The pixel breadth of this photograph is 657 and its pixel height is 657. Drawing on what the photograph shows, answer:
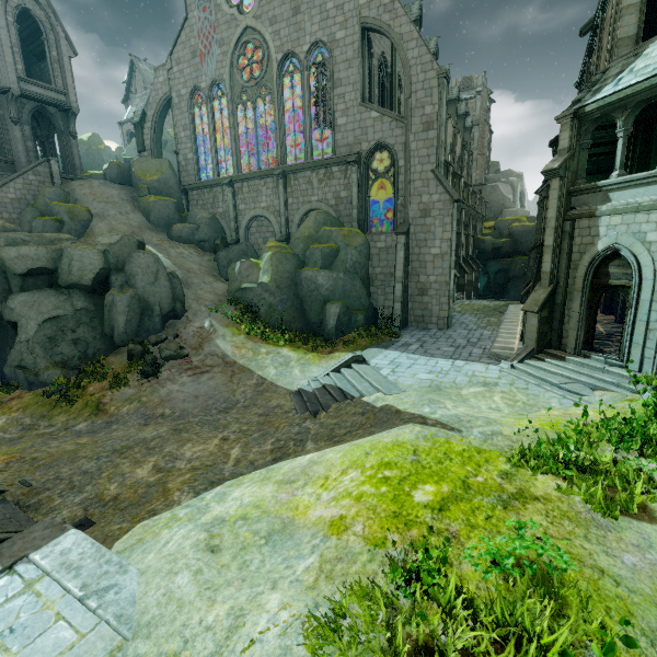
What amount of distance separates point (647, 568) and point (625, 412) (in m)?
6.81

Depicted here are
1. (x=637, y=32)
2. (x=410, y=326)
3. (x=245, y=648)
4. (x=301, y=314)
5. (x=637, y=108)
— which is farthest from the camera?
(x=410, y=326)

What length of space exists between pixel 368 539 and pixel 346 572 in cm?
58

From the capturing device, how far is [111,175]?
27.3m

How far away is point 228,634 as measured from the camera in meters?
3.96

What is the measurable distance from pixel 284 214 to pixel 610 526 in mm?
24296

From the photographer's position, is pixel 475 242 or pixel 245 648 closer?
pixel 245 648

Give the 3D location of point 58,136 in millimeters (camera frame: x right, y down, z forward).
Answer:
(-21368, -15183, 28197)

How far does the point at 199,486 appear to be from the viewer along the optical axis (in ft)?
27.5

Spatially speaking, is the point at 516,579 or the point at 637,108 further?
the point at 637,108

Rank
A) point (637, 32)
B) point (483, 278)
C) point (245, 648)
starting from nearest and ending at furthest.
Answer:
point (245, 648) → point (637, 32) → point (483, 278)

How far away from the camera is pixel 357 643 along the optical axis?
3200 mm

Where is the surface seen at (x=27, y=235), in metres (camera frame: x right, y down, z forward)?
(-15.11, -4.63, 17.82)

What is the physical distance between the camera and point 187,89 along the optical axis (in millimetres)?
28046

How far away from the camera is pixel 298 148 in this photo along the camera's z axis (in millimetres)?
43819

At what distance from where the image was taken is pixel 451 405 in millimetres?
9408

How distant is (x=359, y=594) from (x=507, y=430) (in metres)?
5.71

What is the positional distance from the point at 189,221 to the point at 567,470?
28.8m

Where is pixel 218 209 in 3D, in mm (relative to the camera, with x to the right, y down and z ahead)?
(-8884, -9565, 28567)

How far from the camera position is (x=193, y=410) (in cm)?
1450

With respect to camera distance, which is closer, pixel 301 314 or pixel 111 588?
pixel 111 588

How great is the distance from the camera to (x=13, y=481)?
29.7 ft

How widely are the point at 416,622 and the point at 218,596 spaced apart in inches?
108
